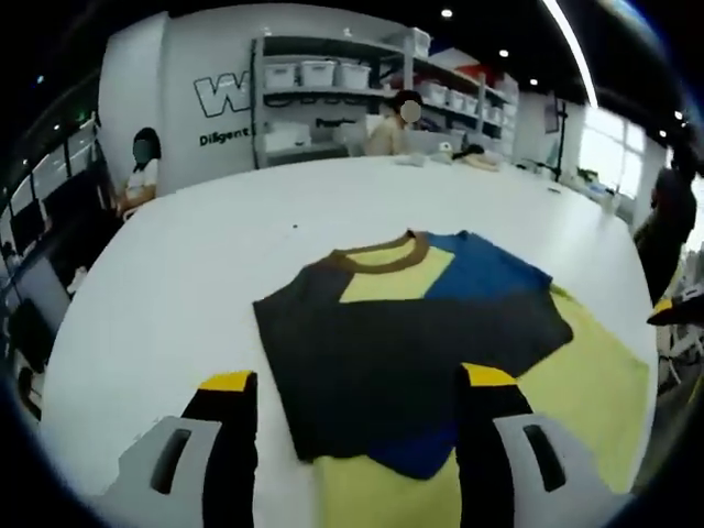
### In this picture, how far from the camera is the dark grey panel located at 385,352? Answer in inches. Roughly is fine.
Approximately 7 in.

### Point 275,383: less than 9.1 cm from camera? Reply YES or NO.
NO

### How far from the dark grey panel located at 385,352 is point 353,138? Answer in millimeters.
1879 mm or so.

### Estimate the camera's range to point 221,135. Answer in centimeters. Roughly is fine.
Close to 179 cm.

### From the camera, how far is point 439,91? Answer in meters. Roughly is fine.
Estimated at 2.19 m.

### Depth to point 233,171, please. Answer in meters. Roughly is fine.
2.04 m from the camera.

